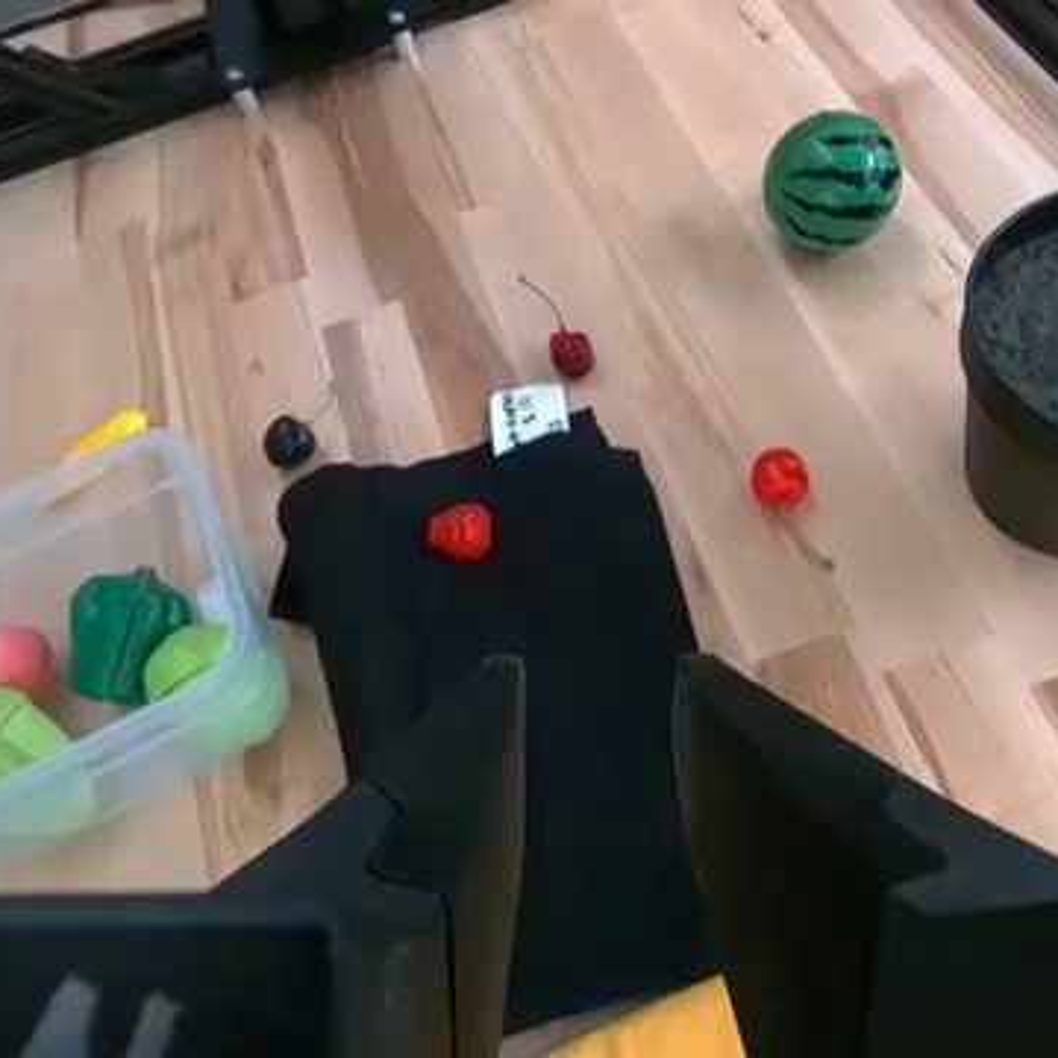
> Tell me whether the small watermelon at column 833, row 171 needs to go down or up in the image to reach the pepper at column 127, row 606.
Down.
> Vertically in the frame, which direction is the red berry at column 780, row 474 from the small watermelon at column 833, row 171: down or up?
Down.
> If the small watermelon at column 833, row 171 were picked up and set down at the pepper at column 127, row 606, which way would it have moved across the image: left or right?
Left.
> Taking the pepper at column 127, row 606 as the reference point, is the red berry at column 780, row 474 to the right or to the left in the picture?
Right.
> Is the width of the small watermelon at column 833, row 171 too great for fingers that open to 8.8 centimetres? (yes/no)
No.
